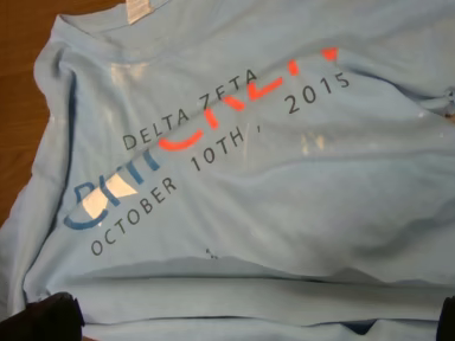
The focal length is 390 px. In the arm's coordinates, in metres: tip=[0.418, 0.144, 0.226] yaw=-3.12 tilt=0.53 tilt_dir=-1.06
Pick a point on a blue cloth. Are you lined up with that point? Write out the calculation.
Blue cloth: pixel (325, 217)
Spot straight below the gripper: (336, 226)
Offset right in the picture: about -0.010 m
Offset up in the picture: about 0.007 m
Picture right, in the arm's axes = (cos(yaw), sin(yaw)) = (cos(-3.12), sin(-3.12)) = (-1.000, -0.022)
Picture up, in the arm's axes = (-sin(yaw), cos(yaw)) = (0.022, -1.000)
Move = offset right * picture right + offset up * picture up = -0.010 * (-1.000, -0.022) + 0.007 * (0.022, -1.000) = (0.010, -0.007) m
Target = tip + move = (0.418, 0.144) + (0.010, -0.007) = (0.428, 0.137) m
Distance to move = sqrt(0.010^2 + (-0.007)^2) = 0.012 m
Lined up (within 0.02 m)? 0.012 < 0.02, so yes
